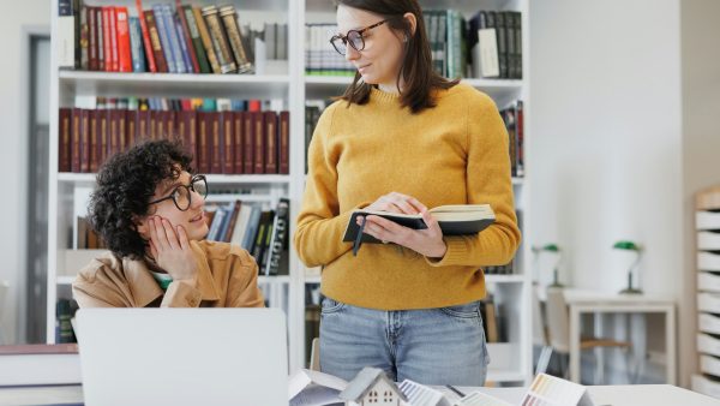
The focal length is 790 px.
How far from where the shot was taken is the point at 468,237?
4.99 feet

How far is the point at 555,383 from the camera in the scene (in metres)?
1.14

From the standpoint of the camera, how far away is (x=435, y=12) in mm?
2879

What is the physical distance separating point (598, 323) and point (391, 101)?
4.25 metres

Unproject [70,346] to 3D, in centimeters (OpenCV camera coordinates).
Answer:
(-38, 19, 103)

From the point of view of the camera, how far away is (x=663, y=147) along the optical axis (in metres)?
4.55

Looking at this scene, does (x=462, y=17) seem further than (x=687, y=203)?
No

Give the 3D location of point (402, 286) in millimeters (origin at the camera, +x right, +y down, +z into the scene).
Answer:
(83, 162, 1538)

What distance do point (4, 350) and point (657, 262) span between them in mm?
4234

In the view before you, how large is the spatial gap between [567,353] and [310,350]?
326cm

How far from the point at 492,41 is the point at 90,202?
1.67 m

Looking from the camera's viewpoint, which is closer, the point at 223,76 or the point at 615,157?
the point at 223,76

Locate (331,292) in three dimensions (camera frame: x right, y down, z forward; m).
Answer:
(-0.06, 0.18, 1.61)

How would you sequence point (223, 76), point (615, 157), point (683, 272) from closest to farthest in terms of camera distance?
1. point (223, 76)
2. point (683, 272)
3. point (615, 157)

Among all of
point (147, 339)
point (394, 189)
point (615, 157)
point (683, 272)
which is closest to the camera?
point (147, 339)

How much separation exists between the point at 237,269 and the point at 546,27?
5409mm

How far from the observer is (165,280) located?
1638 mm

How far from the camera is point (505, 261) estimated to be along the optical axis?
1598 millimetres

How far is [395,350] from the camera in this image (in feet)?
5.02

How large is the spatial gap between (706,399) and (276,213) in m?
1.74

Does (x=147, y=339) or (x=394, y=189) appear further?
(x=394, y=189)

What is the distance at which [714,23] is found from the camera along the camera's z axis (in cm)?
434

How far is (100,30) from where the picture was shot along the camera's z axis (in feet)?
9.12
